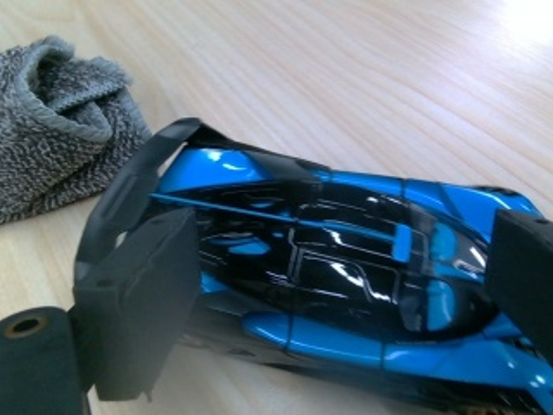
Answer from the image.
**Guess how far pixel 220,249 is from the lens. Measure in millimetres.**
109 mm

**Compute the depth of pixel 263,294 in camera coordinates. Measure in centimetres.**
10.1 cm

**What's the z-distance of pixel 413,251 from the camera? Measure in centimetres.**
9.9 cm

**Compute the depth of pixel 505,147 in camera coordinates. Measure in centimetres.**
15.6 cm

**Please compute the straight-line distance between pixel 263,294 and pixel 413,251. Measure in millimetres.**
42 mm

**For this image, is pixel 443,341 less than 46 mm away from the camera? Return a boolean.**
False

